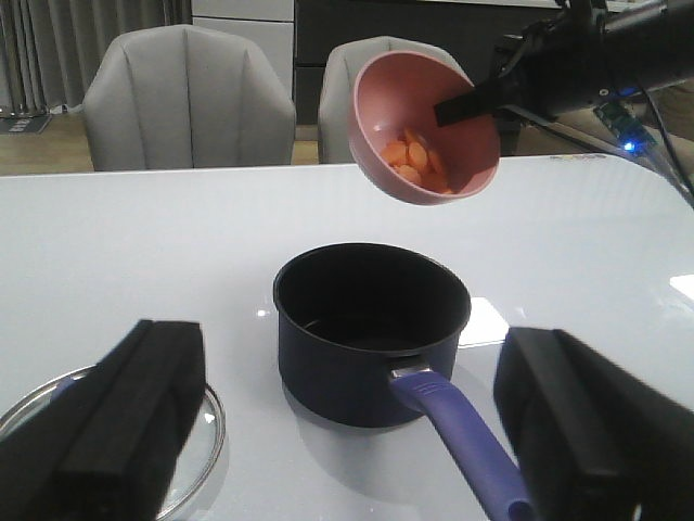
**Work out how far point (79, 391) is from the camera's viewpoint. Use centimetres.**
8.0 centimetres

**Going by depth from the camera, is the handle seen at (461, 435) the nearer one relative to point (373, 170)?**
yes

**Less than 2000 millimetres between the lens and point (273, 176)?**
yes

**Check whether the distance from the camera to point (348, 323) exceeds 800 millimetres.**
no

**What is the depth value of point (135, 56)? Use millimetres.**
1246 millimetres

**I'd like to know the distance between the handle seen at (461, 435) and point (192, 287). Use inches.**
15.0 inches

